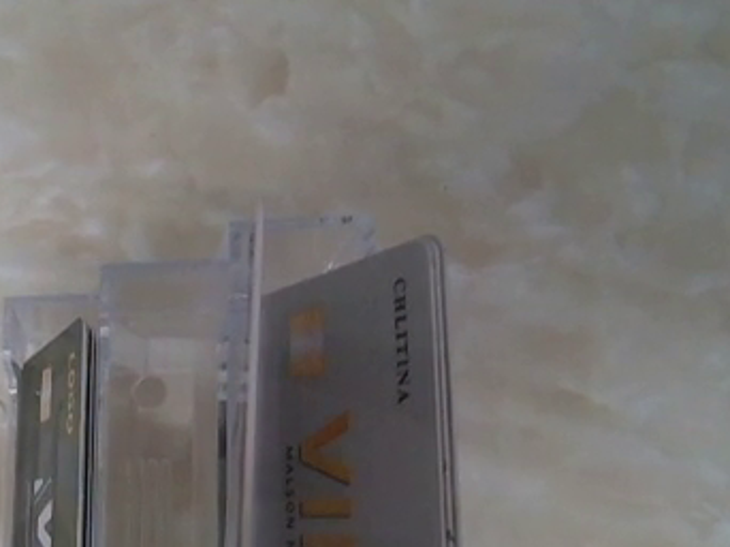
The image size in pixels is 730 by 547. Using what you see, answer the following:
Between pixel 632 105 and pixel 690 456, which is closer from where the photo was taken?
pixel 690 456

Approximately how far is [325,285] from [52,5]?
15.4cm

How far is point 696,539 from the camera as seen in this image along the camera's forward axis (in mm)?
228

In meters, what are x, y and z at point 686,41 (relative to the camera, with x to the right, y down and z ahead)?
(0.092, -0.066, 0.270)

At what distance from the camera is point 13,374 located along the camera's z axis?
0.207m

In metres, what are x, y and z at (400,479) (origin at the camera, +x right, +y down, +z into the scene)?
(0.005, 0.031, 0.126)

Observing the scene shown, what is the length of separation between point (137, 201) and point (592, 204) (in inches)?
5.04

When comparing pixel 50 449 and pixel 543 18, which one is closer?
pixel 50 449

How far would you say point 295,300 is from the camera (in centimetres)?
15.6

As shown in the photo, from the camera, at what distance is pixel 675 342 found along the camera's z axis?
0.243 m

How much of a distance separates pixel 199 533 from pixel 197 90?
0.413ft

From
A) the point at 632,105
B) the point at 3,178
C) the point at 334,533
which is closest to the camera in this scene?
the point at 334,533

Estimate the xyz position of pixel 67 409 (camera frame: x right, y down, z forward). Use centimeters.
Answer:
(-5.6, 2.5, 15.1)

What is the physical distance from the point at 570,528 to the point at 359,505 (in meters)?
0.112

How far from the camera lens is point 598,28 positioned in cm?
26.8

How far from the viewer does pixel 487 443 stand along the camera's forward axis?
0.747 feet

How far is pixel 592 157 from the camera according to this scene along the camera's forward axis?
10.06 inches

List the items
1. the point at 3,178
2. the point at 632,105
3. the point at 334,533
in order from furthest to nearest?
the point at 632,105 > the point at 3,178 > the point at 334,533

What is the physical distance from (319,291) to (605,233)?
4.89 inches

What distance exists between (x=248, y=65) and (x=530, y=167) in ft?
0.282

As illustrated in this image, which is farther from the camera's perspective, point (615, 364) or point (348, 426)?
point (615, 364)

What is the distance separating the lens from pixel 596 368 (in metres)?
0.237

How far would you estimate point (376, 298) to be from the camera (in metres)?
0.139
